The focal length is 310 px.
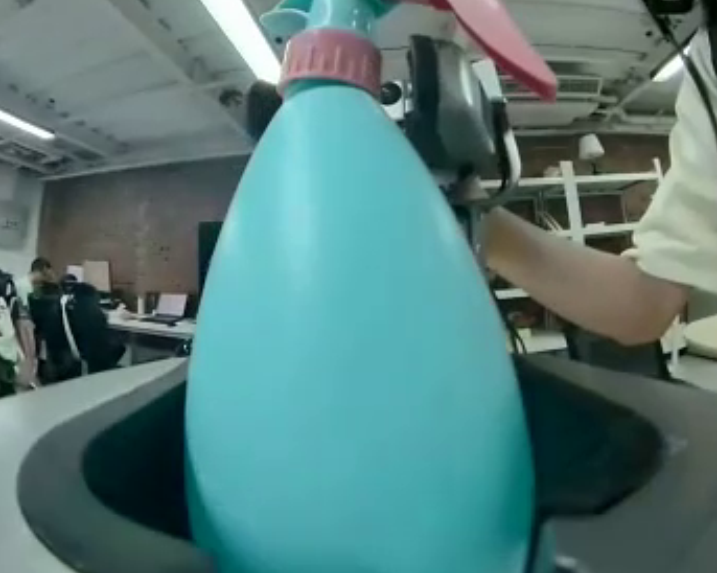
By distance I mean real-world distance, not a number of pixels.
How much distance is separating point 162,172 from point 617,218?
5306 mm

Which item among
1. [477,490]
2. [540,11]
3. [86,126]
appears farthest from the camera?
[86,126]

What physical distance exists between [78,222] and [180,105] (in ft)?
7.83

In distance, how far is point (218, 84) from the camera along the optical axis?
6.639 ft

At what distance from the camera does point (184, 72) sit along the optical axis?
6.073ft

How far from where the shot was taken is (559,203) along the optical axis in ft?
9.42

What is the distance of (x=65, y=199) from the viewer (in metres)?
3.38

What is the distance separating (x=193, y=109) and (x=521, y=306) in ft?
12.47

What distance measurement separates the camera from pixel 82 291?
5.569 ft

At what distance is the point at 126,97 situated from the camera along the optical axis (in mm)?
2255

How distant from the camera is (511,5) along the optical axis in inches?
57.29

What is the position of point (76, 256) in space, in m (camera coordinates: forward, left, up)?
(3.388, 3.736, 0.194)

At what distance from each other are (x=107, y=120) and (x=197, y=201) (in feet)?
4.74

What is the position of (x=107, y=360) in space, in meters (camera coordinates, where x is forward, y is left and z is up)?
(1.803, 1.622, -0.571)

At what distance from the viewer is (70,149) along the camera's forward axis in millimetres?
2989

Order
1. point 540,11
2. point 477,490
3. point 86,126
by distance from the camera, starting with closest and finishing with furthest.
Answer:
point 477,490 → point 540,11 → point 86,126

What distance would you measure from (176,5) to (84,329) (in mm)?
2204

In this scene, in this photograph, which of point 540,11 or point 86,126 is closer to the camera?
point 540,11

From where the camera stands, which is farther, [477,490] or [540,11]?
[540,11]

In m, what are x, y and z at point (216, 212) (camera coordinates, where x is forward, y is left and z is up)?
(3.229, 1.570, 0.767)

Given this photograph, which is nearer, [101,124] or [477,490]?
[477,490]

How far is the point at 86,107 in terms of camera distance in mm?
2328

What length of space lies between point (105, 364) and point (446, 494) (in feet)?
8.03
